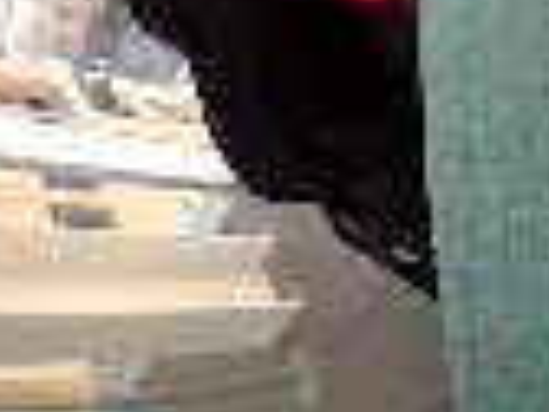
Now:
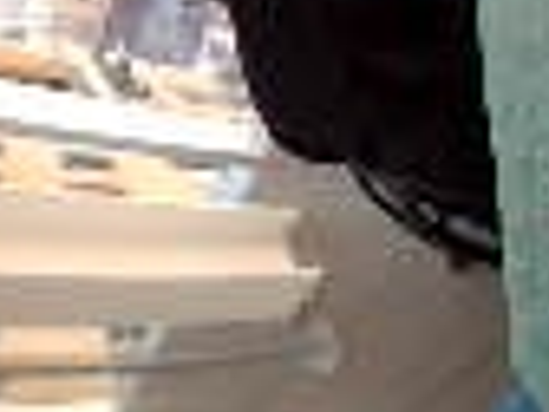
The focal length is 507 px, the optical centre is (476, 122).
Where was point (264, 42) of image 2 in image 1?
[219, 95]
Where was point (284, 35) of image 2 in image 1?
[245, 87]
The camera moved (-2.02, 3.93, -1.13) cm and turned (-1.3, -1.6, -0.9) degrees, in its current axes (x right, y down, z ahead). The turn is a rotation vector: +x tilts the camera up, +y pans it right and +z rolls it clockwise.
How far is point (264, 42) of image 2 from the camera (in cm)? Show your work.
Same point in image 1: (219, 95)
Lens distortion: too large to triangulate
Depth by eye ≈ 51.1 cm
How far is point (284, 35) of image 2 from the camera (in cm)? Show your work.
Same point in image 1: (245, 87)
Lens distortion: too large to triangulate
Depth by eye ≈ 49.7 cm
